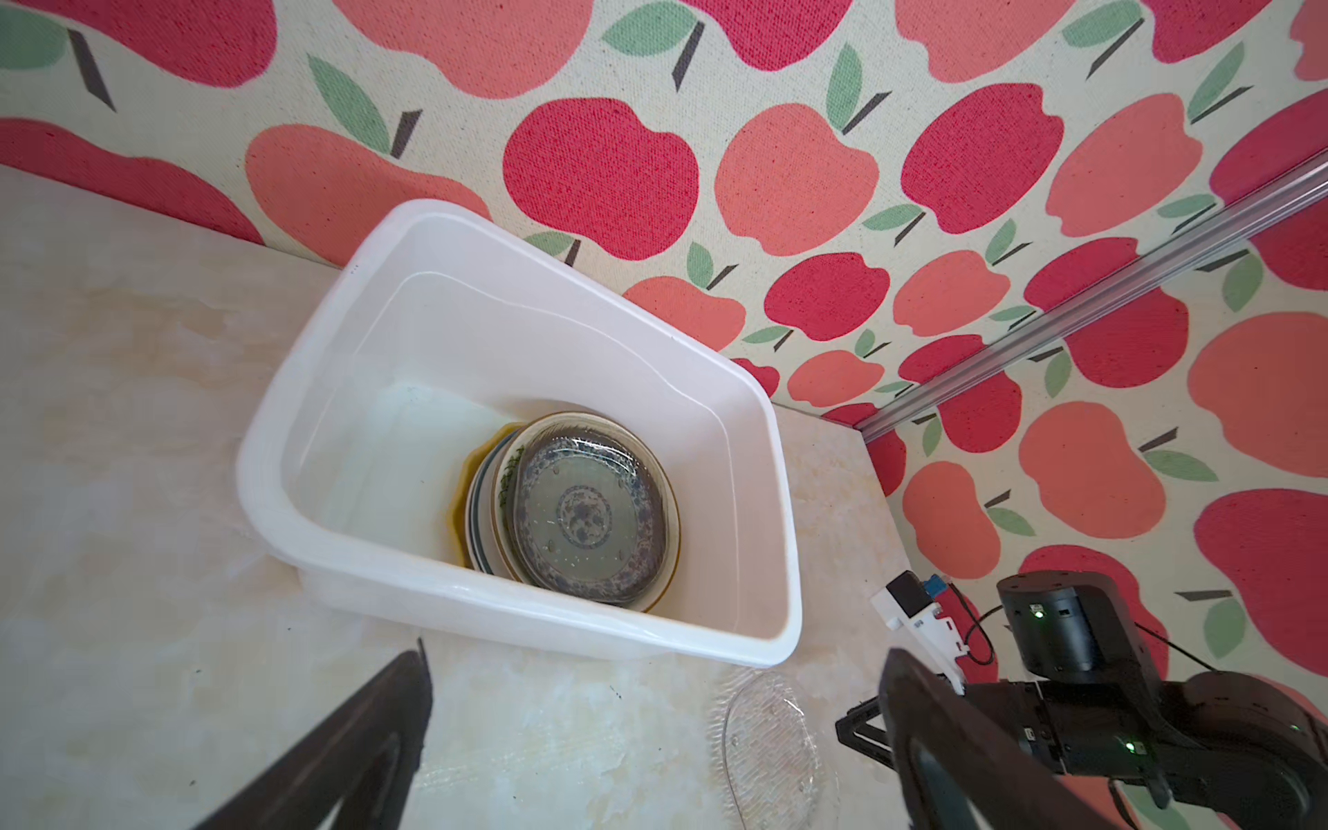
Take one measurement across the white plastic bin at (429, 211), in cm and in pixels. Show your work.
Physical size ~ 32.8 cm
Edges: (292, 346), (800, 636)
Apparent size = sqrt((800 - 292)**2 + (636 - 346)**2) = 585 px
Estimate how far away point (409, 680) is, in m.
0.09
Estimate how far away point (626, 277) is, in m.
0.53
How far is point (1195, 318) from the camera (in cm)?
60.8
